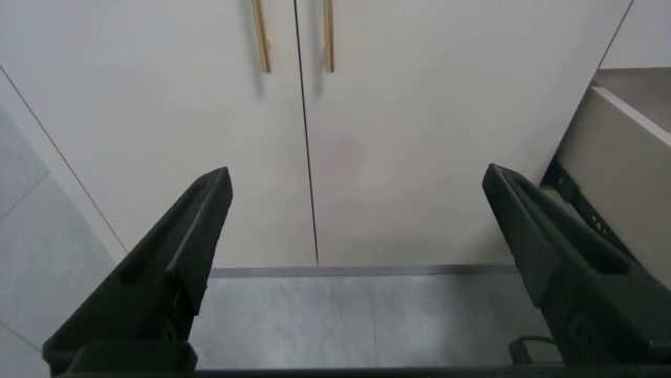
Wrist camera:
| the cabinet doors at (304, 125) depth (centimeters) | 52.4 |
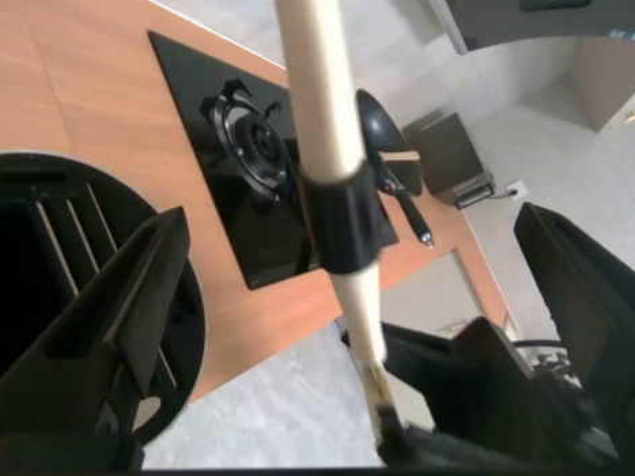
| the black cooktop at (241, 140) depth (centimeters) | 73.6 |
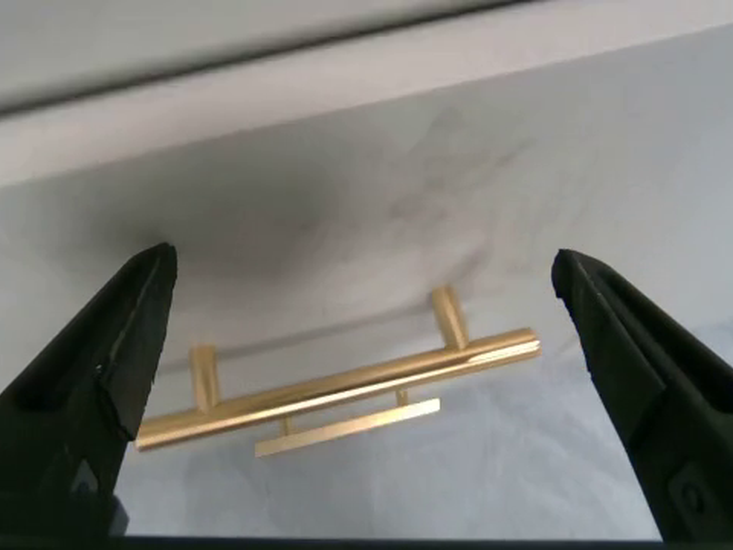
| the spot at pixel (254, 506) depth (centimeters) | 60.6 |
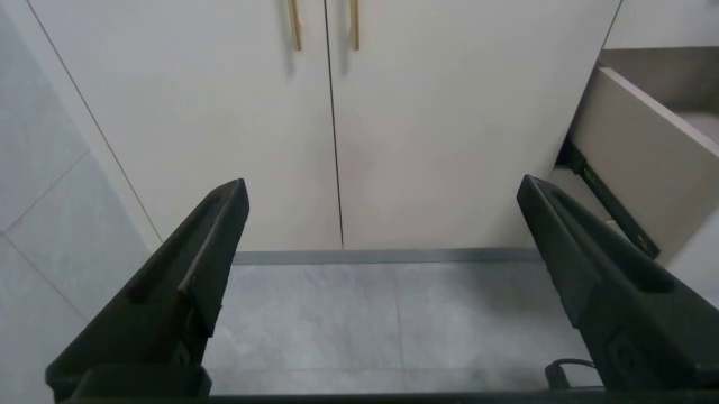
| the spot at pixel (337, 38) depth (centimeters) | 53.4 |
